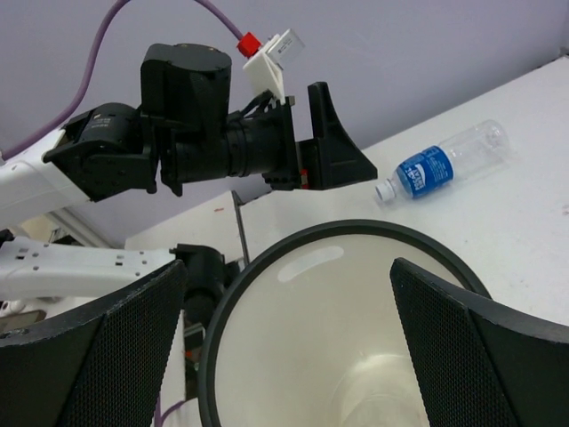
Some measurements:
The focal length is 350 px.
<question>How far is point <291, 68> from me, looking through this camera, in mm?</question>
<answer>607 millimeters.</answer>
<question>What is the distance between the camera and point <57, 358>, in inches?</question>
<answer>2.7 inches.</answer>
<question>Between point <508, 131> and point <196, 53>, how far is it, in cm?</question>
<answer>54.9 centimeters.</answer>
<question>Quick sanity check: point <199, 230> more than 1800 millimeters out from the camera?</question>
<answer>No.</answer>
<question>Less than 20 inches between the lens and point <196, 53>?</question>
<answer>Yes.</answer>
